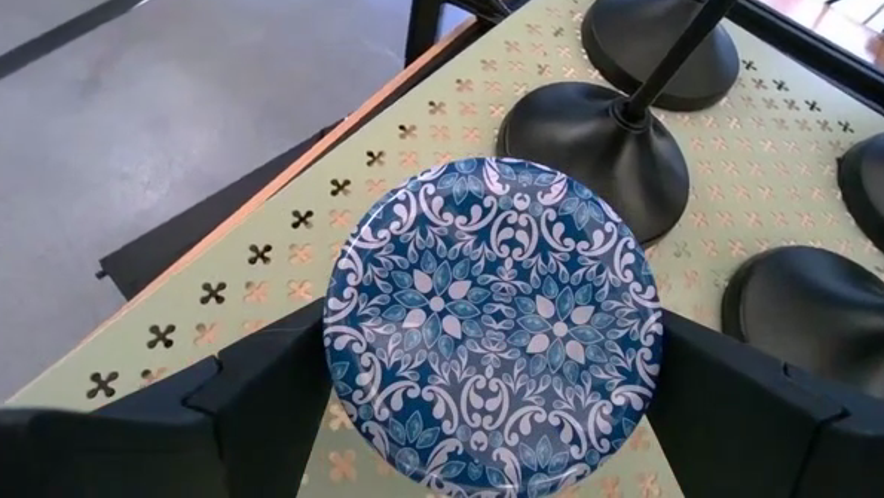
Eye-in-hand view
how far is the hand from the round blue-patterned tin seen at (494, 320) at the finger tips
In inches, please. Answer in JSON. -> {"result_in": 1.1}
